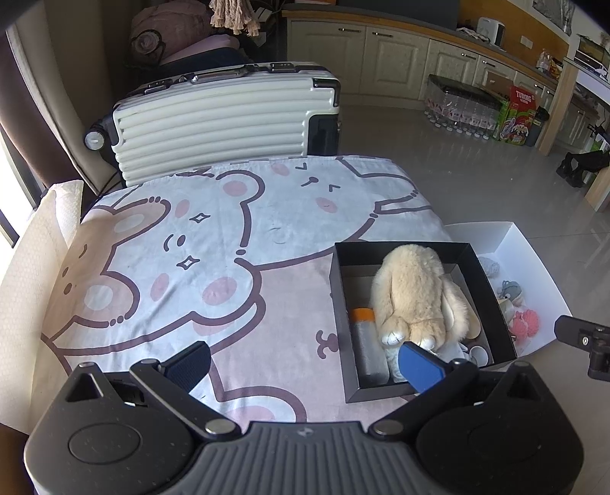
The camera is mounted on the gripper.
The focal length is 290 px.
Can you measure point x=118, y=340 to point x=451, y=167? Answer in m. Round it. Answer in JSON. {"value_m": 1.17}
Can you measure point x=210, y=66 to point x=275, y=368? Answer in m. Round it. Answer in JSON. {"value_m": 0.71}
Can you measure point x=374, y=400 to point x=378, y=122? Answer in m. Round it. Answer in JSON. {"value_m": 1.25}
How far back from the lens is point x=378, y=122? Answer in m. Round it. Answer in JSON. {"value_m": 1.15}
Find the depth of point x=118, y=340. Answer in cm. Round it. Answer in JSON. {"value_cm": 33}
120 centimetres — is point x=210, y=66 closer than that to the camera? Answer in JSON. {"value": true}
